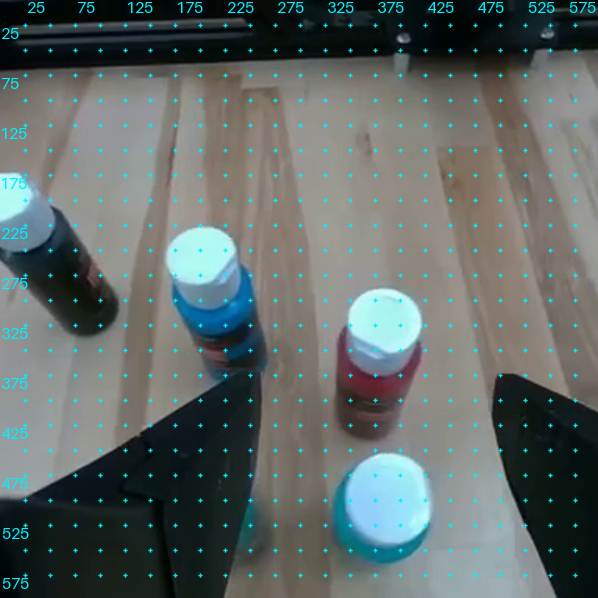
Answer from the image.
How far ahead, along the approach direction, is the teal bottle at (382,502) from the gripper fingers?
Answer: About 37 mm.
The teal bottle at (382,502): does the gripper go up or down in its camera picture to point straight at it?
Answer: Down.
